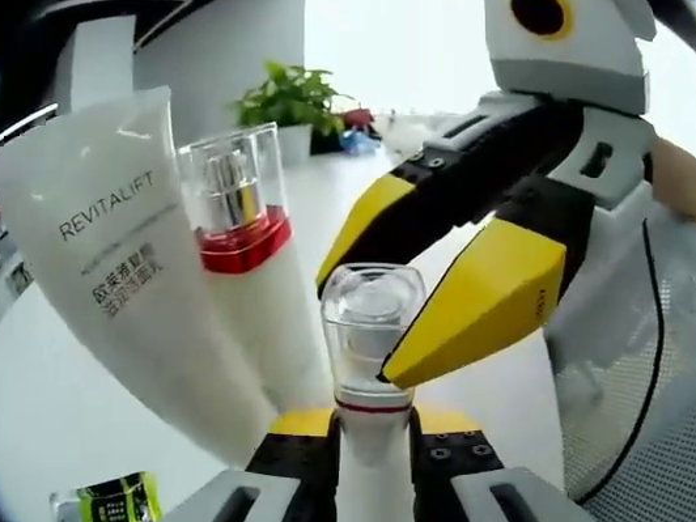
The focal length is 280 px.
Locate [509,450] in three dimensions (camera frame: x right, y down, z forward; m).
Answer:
(0.100, 0.116, 0.120)

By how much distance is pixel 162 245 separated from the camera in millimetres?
66

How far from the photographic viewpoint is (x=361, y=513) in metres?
0.10

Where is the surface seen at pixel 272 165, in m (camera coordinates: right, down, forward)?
(-0.030, -0.039, 0.104)

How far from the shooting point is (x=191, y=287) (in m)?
0.08

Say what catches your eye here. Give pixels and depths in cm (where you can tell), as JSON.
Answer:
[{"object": "taller white pump bottle", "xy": [241, 243], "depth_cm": 9.3}, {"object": "potted plant", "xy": [292, 98], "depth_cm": 76.2}, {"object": "green-and-black packet", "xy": [117, 518]}, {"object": "white tube", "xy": [130, 270], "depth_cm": 5.5}, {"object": "small pump bottle", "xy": [369, 348], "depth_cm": 8.0}]

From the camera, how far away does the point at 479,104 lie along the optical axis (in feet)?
0.36

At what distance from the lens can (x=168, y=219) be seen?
0.07 m

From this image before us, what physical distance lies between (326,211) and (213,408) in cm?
40.5

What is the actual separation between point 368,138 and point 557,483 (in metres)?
1.06

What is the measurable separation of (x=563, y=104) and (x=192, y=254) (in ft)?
0.50

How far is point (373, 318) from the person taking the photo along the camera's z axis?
78 millimetres

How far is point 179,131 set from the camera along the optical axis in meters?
2.33

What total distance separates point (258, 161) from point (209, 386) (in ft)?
0.27

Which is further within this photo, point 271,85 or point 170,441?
point 271,85

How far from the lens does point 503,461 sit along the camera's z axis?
0.12m

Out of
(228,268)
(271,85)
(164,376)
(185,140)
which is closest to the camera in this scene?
(164,376)

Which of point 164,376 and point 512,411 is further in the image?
point 512,411
